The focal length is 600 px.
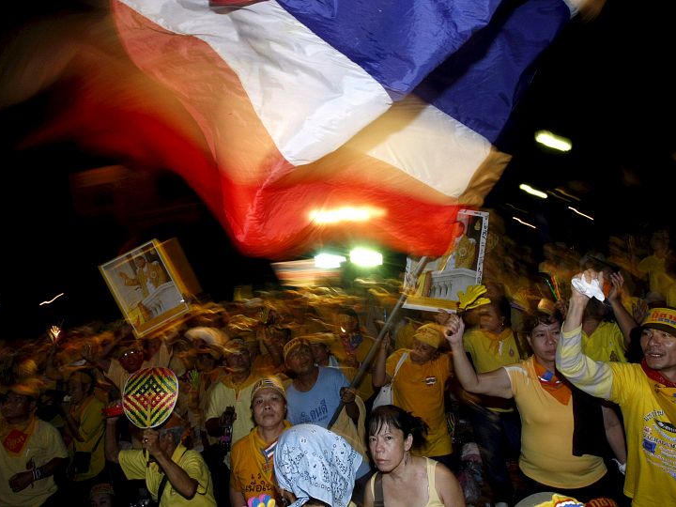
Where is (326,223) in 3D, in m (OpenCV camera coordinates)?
(-0.08, -0.21, 4.20)

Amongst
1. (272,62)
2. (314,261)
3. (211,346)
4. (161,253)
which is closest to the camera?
(272,62)

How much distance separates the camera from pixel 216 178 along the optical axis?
3994mm

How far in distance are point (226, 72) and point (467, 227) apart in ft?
7.66

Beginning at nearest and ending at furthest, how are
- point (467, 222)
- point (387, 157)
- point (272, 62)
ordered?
point (272, 62) < point (387, 157) < point (467, 222)

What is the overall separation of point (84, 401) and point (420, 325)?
405 cm

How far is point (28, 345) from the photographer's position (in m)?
9.95

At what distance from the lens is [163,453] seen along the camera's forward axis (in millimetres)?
4361

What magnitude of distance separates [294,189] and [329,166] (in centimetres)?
32

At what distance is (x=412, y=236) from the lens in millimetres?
4382

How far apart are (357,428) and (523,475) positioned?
144 cm

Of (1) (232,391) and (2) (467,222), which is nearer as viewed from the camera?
(2) (467,222)

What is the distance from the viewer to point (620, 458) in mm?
4337

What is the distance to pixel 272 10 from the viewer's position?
3112 mm

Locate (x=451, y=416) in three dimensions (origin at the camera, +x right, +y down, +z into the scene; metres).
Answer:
(1.28, 1.85, 6.74)

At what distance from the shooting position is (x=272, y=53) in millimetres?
3135

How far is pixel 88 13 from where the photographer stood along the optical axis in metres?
4.10

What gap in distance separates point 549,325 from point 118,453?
3667mm

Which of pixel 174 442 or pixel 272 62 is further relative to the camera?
pixel 174 442

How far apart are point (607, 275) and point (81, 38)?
4.49 meters

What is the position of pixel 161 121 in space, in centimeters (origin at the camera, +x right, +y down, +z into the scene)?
(-130, -97, 439)

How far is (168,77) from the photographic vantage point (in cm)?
345

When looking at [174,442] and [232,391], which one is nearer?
[174,442]
